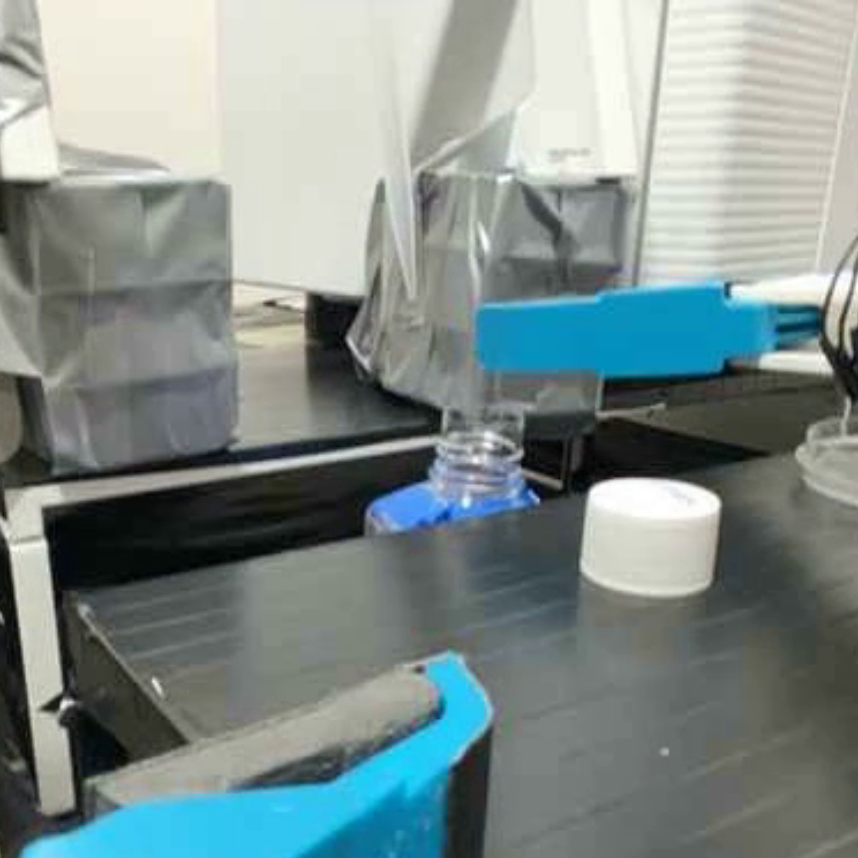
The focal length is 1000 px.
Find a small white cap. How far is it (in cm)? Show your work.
Pixel: (651, 531)
Edges: (583, 530), (716, 545)
Apparent span = √((716 − 583)² + (545 − 530)²) = 134 px
True span ≈ 3.7 cm
Distance = focal length × true span ÷ apparent span = 1000 × 3.7 ÷ 134 = 27.6 cm
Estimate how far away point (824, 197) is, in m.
0.551
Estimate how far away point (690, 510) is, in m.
0.288
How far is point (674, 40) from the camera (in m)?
0.473
